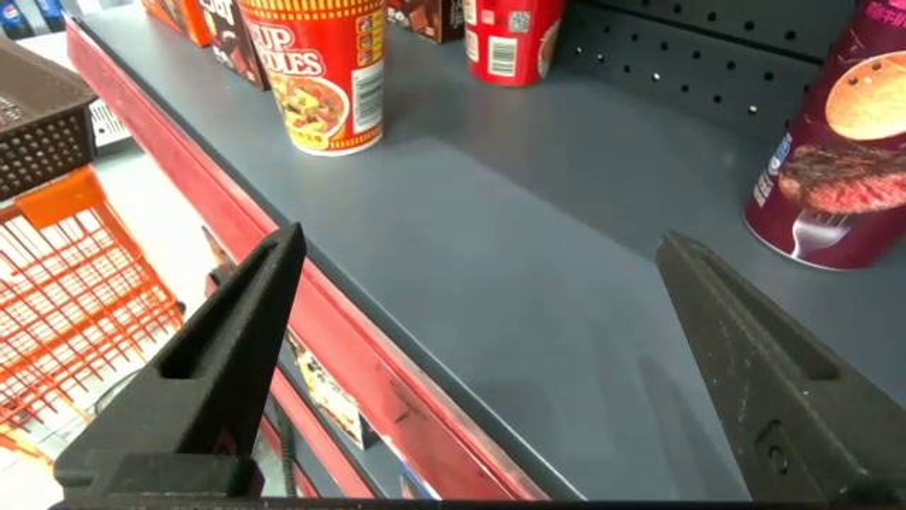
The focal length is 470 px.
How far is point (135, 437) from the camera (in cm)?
6.6
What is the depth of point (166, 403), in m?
0.071
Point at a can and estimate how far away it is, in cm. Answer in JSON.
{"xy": [316, 37], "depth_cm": 26.6}
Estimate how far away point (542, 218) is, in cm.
28.8
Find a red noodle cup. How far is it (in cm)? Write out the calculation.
Location: (511, 26)
Edge pixels: (466, 43), (554, 43)
Apparent span = 554 - 466 = 88 px
Actual span ≈ 7.4 cm
Depth = focal length × actual span / apparent span = 470 × 7.4 / 88 = 39.5 cm
